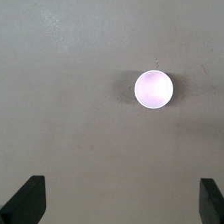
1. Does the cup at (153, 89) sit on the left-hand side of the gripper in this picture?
No
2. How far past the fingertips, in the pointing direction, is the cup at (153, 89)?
42.2 cm
